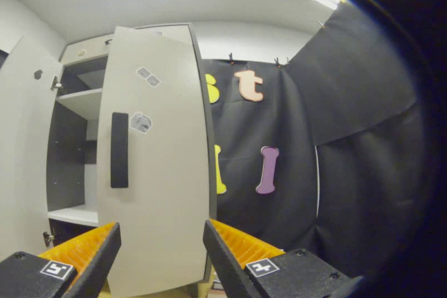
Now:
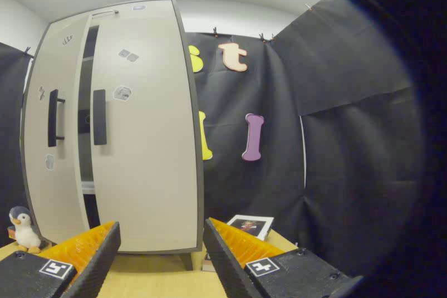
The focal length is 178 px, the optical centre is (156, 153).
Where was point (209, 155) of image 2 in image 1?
[223, 189]
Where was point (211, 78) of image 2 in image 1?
[227, 110]
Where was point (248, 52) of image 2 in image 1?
[264, 79]
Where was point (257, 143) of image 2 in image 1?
[271, 176]
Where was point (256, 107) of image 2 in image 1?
[271, 139]
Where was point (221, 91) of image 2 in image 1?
[237, 122]
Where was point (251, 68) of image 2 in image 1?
[267, 97]
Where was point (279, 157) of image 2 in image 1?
[293, 190]
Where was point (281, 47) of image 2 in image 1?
[296, 71]
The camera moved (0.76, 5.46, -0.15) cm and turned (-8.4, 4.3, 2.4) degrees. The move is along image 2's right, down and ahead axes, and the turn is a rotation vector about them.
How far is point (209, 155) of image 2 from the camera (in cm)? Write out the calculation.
In image 1: (223, 189)
Lens distortion: too large to triangulate
Estimated depth ~ 92.7 cm
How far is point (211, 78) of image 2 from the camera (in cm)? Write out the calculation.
In image 1: (227, 110)
Lens distortion: too large to triangulate
Estimated depth ~ 93.7 cm
